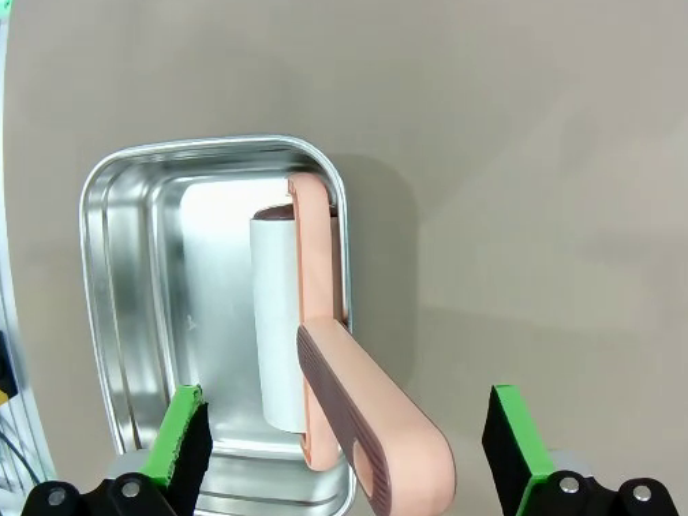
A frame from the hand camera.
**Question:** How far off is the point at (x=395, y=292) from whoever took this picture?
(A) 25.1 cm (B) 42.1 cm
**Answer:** A

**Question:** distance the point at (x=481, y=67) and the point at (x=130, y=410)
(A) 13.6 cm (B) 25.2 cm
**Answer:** B

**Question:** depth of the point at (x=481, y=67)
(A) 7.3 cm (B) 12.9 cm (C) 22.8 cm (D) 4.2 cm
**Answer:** C

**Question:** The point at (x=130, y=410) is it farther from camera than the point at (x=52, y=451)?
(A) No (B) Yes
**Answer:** A

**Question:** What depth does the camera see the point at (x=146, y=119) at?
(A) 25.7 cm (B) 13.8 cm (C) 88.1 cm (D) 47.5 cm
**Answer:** A

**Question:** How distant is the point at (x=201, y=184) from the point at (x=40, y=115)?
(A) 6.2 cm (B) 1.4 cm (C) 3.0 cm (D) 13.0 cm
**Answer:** D

